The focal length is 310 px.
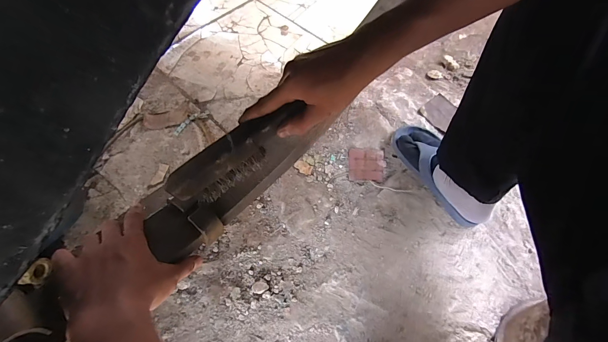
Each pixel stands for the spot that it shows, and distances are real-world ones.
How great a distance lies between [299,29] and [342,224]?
2.083 ft

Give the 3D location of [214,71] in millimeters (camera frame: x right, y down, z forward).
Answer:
(-250, -277, 875)

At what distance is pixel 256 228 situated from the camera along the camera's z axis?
2.101 feet

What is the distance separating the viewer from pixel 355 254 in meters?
0.619

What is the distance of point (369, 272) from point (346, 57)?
1.428 ft

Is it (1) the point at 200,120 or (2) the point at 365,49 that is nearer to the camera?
(2) the point at 365,49

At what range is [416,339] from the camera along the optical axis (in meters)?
0.551

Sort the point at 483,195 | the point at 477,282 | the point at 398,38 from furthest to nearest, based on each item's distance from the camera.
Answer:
1. the point at 477,282
2. the point at 483,195
3. the point at 398,38

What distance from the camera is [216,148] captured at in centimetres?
36.4

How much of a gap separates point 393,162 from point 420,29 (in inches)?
17.56

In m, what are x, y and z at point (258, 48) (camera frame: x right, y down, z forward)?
(-0.135, -0.360, 0.921)

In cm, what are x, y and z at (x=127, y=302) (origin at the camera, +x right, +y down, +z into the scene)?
(-13.6, 10.2, 24.3)

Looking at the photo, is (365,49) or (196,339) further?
(196,339)

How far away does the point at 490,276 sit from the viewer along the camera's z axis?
0.602 m

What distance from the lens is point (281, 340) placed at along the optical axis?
559 mm

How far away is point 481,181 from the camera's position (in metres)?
0.512

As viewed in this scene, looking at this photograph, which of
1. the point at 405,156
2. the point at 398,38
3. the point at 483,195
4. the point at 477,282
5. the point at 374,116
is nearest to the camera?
the point at 398,38

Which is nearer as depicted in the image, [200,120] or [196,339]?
[196,339]

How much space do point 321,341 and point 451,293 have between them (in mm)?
257

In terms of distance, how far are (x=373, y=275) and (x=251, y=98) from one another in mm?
521

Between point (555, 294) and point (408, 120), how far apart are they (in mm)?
464

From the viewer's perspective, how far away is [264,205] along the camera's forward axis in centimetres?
66.6

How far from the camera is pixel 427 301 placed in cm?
58.5
